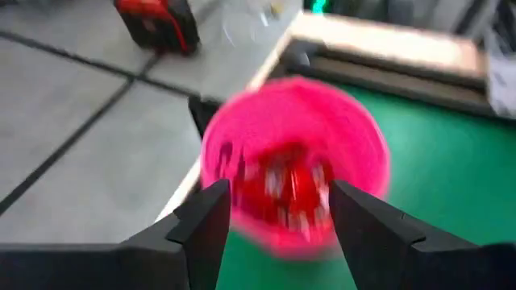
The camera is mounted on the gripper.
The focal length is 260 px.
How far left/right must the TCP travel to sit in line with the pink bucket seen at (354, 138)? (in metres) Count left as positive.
-0.076

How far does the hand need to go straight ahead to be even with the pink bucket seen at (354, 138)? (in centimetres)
13.1

